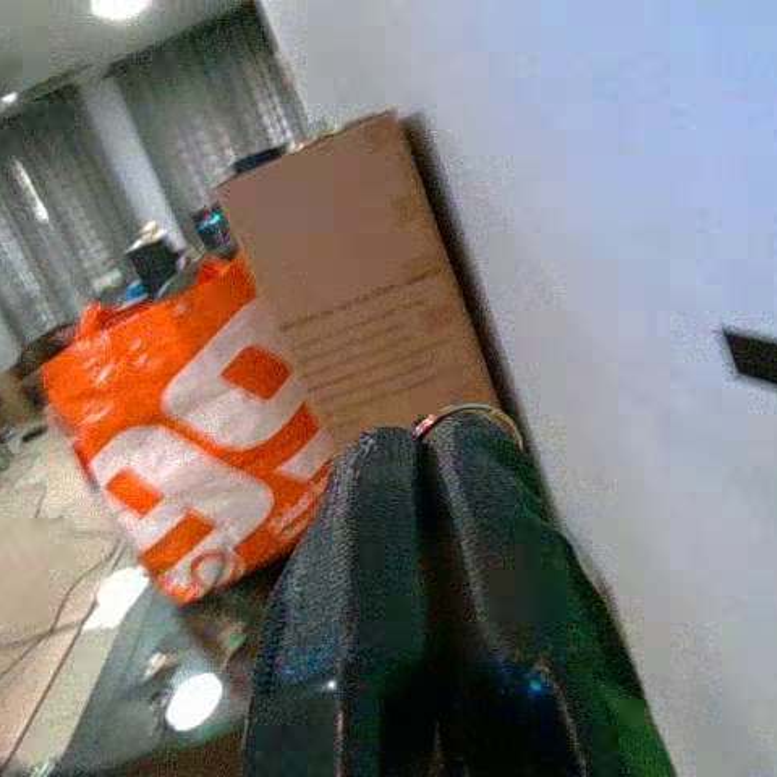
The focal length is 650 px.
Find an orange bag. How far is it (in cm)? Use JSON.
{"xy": [177, 392], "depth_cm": 66.4}
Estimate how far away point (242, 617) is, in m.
0.669
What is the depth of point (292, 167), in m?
0.524
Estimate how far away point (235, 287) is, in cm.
65.2
